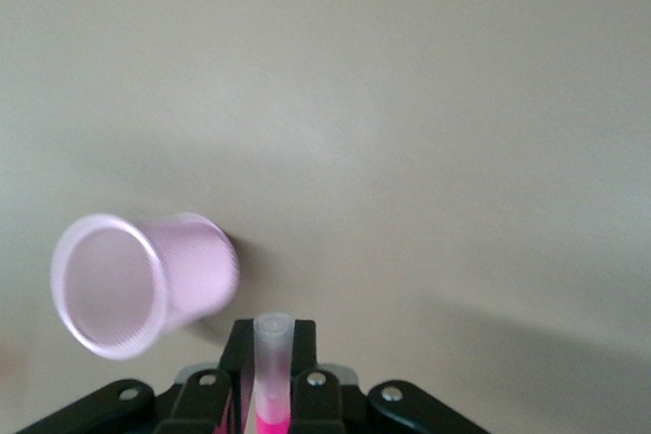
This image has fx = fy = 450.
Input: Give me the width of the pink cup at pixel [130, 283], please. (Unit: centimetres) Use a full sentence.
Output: Side to side, the width of the pink cup at pixel [130, 283] is about 8.1 cm.
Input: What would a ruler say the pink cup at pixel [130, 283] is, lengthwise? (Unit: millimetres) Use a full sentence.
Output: The physical length of the pink cup at pixel [130, 283] comes to roughly 133 mm.
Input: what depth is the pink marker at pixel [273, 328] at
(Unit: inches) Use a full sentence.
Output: The pink marker at pixel [273, 328] appears at a camera distance of 5.9 in.
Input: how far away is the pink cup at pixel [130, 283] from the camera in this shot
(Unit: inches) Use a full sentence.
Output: Seen from the camera, the pink cup at pixel [130, 283] lies at a depth of 14.2 in.
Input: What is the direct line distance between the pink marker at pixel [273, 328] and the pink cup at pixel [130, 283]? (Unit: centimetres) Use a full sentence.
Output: Measured point to point, the pink marker at pixel [273, 328] and the pink cup at pixel [130, 283] are 24.8 cm apart.
